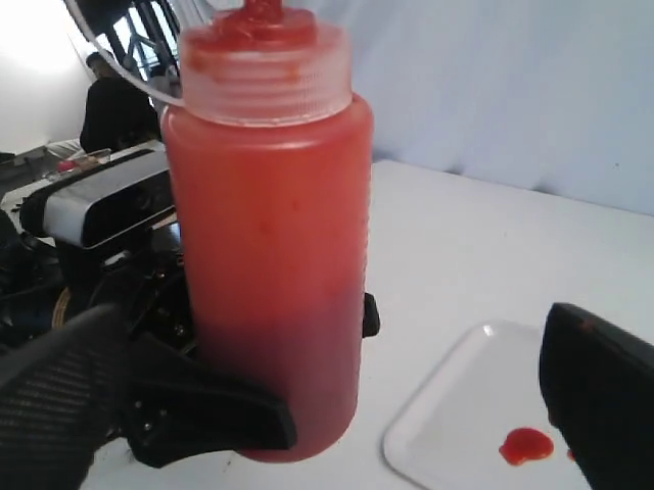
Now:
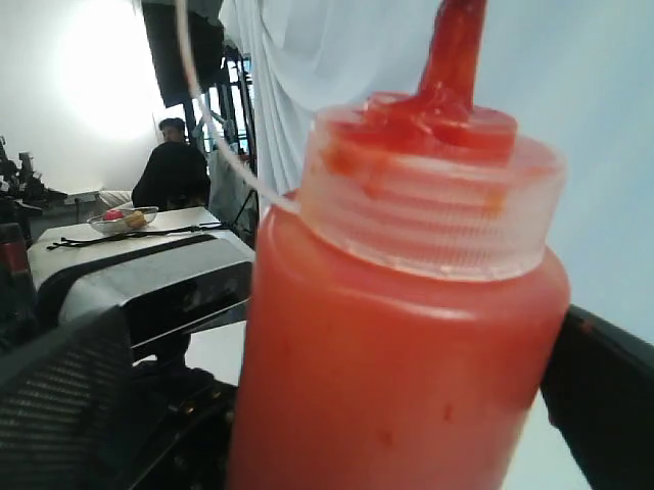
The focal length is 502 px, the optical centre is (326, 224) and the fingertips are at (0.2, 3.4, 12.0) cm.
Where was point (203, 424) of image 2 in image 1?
[175, 283]
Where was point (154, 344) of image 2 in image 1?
[124, 238]
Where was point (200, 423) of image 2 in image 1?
[172, 283]
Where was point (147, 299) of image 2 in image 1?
[106, 202]
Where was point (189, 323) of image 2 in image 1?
[147, 218]
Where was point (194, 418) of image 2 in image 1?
[167, 280]
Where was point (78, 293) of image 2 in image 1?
[52, 206]
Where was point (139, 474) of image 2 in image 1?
[136, 319]
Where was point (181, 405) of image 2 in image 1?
[153, 274]
